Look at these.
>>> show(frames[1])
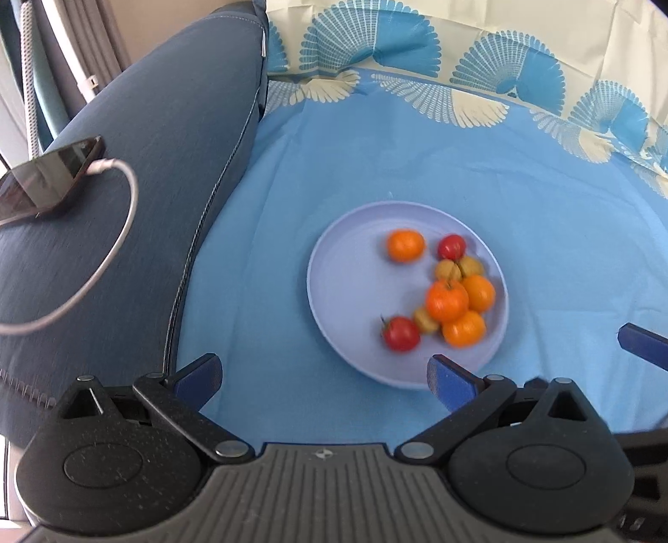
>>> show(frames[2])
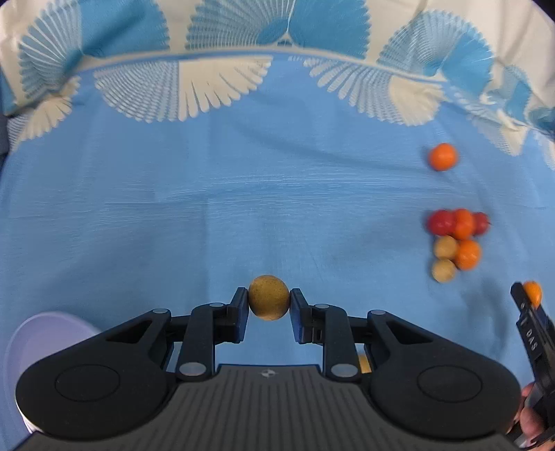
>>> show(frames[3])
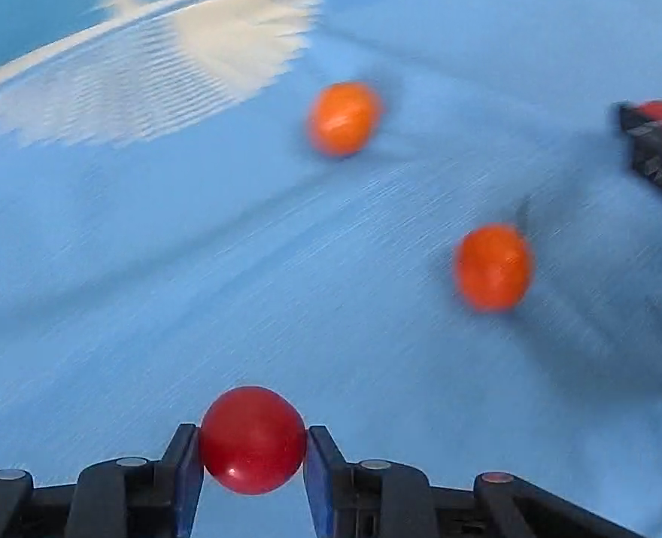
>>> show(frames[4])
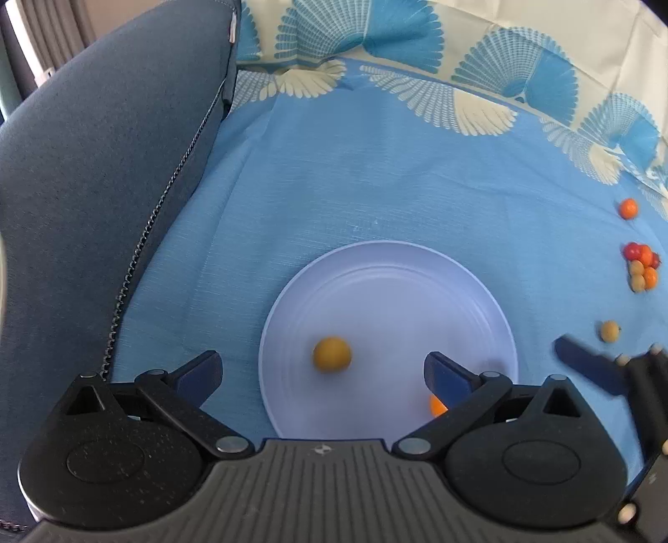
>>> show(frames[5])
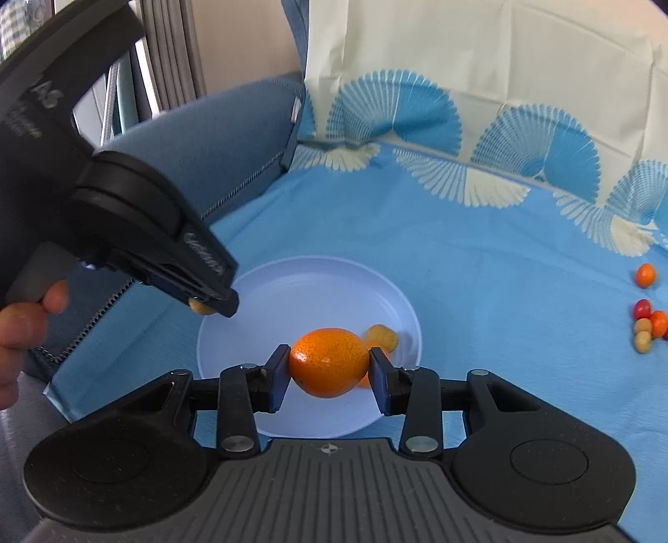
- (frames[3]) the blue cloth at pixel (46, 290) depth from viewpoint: 25 cm
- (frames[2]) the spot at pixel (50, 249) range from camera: 20 cm
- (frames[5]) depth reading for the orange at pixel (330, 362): 12 cm
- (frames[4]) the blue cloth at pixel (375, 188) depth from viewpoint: 31 cm
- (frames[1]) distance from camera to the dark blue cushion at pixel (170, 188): 25 cm
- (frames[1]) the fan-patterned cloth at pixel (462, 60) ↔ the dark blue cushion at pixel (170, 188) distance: 54 cm
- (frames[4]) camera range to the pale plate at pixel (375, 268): 25 cm
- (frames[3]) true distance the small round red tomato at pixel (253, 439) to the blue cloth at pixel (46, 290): 18 cm
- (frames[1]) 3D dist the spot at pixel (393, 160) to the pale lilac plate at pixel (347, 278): 20 cm
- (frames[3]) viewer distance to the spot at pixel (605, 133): 31 cm
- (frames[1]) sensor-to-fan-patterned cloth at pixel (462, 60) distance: 46 cm
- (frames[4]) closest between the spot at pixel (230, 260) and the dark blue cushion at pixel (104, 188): the dark blue cushion at pixel (104, 188)
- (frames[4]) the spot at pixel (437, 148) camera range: 35 cm
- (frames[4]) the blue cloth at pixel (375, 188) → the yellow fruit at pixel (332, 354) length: 18 cm
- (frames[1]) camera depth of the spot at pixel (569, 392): 7 cm
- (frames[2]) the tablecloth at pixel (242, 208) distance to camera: 24 cm
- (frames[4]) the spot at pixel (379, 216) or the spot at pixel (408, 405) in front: the spot at pixel (408, 405)
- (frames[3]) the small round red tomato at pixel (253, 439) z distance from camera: 12 cm
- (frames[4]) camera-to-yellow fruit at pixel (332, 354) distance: 21 cm
